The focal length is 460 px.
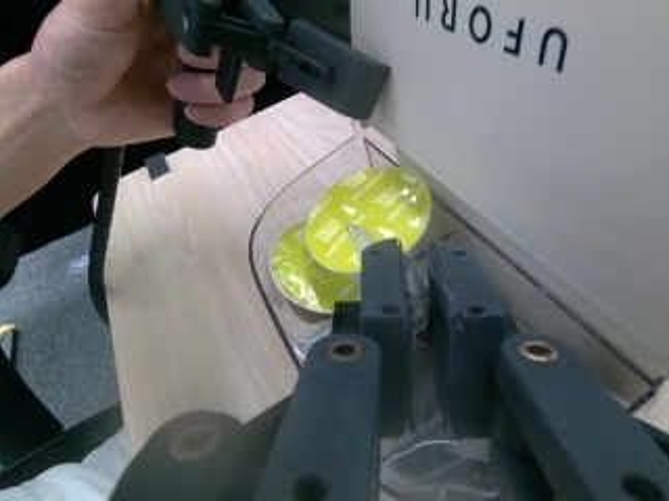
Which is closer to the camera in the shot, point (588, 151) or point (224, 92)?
point (588, 151)

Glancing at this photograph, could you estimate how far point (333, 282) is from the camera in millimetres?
195

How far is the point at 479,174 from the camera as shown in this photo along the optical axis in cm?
14.2

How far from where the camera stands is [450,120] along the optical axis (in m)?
0.145

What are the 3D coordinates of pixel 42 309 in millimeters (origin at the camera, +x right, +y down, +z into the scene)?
(-870, 179, 1435)

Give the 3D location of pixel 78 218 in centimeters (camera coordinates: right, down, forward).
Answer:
(-74.9, -9.6, 139.9)

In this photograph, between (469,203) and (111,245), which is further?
(111,245)

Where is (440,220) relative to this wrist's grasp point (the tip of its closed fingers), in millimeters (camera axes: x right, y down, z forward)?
(22, -18, 62)

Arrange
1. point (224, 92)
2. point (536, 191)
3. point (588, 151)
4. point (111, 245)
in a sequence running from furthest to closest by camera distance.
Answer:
point (111, 245) > point (224, 92) > point (536, 191) > point (588, 151)

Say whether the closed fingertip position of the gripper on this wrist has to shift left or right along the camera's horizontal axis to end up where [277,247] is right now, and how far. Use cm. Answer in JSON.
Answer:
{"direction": "left", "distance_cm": 4.4}

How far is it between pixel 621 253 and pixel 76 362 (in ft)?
4.597

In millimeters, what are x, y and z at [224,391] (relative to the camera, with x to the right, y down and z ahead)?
(-66, 86, 284)

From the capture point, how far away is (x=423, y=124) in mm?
161

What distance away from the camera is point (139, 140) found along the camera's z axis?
271mm

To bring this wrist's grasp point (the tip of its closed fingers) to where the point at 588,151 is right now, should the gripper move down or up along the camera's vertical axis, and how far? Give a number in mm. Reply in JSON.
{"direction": "up", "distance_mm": 29}

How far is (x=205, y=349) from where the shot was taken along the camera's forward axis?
310mm

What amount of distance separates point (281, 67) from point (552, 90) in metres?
0.105

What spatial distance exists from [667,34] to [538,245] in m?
0.065

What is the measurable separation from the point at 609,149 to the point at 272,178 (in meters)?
0.351

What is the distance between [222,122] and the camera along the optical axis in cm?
25.4

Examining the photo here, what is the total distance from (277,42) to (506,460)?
0.154 metres

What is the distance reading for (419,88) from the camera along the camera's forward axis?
156mm

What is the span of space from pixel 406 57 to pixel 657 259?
0.104 metres

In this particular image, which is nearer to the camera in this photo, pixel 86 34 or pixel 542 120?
pixel 542 120

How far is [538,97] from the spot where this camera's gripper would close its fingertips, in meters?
0.055

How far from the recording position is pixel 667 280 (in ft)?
0.302

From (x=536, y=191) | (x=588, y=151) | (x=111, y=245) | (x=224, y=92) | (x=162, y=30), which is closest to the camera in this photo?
(x=588, y=151)
